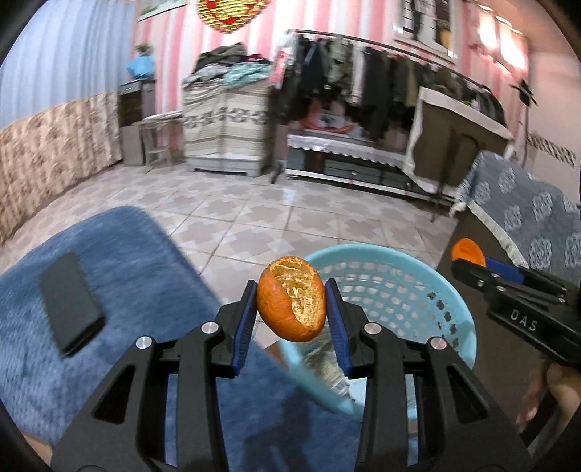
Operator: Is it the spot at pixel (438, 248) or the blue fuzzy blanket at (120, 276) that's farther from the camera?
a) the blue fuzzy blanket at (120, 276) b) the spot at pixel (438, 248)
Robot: b) the spot at pixel (438, 248)
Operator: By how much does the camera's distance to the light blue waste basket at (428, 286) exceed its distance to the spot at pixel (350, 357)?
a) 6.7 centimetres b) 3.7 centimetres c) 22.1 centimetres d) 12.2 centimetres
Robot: c) 22.1 centimetres
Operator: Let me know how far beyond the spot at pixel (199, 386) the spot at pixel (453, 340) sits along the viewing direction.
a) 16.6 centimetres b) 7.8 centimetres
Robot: a) 16.6 centimetres
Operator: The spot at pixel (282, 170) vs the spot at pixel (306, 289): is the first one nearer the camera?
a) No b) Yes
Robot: a) No
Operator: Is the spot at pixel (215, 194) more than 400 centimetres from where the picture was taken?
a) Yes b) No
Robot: b) No
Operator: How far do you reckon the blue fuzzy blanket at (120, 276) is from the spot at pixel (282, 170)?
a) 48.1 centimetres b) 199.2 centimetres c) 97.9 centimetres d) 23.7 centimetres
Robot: b) 199.2 centimetres
